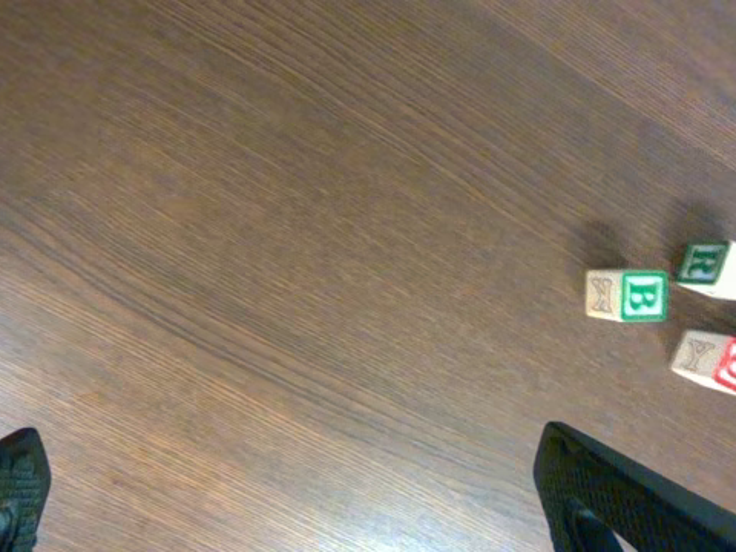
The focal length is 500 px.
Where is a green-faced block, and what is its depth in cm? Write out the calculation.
Pixel: (643, 282)
Opposite edges: (644, 272), (644, 321)
Size in pixels = 321 − 272 = 49 px
True size ≈ 2.9 cm
Depth = focal length × true size ÷ size in pixels = 500 × 2.9 ÷ 49 = 29.6 cm
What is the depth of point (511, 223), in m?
0.318
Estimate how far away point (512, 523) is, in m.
0.327
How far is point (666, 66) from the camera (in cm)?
32.3
